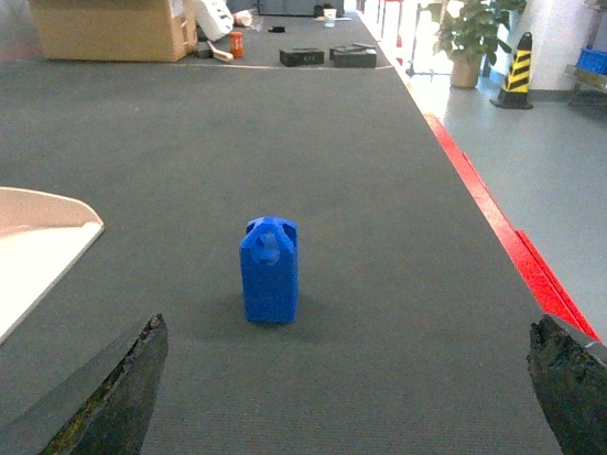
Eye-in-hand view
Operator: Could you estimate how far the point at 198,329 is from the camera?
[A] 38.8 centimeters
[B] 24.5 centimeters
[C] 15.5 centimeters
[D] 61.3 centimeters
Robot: A
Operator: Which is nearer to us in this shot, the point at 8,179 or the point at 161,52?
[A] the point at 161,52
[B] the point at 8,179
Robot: B
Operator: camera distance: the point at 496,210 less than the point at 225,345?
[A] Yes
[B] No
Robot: B
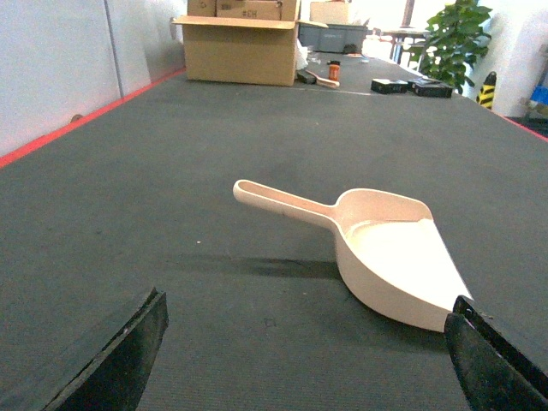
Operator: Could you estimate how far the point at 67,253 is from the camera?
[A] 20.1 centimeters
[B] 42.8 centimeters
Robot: B
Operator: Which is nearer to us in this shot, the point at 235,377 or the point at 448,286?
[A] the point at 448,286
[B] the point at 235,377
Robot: B
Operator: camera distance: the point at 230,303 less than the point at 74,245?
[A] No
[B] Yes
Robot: B
